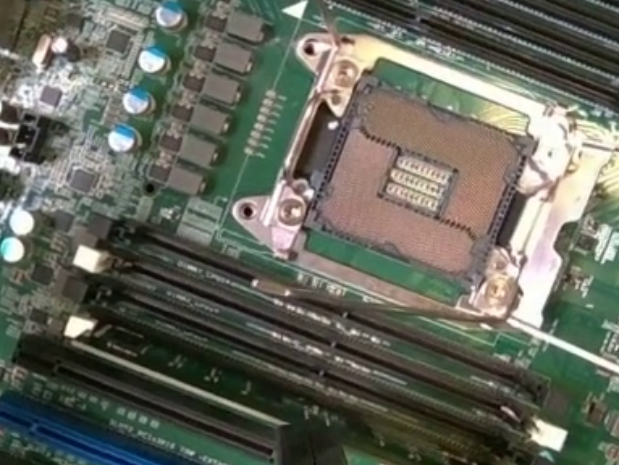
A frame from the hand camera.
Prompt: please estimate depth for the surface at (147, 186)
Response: It's roughly 20.2 cm from the lens.

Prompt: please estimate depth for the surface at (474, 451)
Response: It's roughly 21.2 cm from the lens.

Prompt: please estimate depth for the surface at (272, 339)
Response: It's roughly 20.8 cm from the lens.

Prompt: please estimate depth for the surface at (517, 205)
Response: It's roughly 20.8 cm from the lens.

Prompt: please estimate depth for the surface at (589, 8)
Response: It's roughly 20.3 cm from the lens.

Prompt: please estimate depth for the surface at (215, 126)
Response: It's roughly 19.7 cm from the lens.

